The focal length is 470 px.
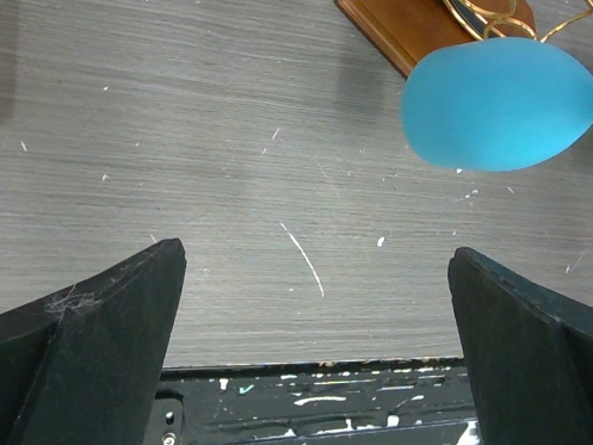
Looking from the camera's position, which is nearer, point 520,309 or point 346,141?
point 520,309

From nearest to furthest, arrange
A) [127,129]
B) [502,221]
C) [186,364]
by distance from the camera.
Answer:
[127,129] < [186,364] < [502,221]

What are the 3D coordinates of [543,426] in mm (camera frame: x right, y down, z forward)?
(47, 39, 88)

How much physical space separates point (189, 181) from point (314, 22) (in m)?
0.17

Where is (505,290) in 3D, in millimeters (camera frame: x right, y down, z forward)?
(48, 15, 105)

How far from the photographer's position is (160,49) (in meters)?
0.35

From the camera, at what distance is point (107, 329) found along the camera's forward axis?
0.325 ft

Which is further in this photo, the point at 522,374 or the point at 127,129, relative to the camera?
the point at 127,129

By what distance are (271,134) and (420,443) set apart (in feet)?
1.13

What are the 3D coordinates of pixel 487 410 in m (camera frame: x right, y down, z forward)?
(0.048, 0.047, 0.117)

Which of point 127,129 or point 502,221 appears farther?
point 502,221

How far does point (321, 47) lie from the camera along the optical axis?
382 mm

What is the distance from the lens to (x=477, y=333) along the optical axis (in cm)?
12.3

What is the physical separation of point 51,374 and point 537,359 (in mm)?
88

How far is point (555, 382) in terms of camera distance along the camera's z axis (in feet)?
0.27

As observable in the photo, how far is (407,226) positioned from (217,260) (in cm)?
17.6

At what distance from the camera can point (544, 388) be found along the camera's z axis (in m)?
0.09

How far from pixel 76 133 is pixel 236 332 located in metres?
0.20

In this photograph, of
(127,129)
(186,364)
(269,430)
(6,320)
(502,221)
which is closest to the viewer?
(6,320)

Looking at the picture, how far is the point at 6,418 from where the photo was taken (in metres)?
0.07

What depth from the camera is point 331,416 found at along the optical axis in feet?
1.46

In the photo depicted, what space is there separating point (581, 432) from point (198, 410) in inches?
14.82

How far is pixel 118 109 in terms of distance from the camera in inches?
13.76
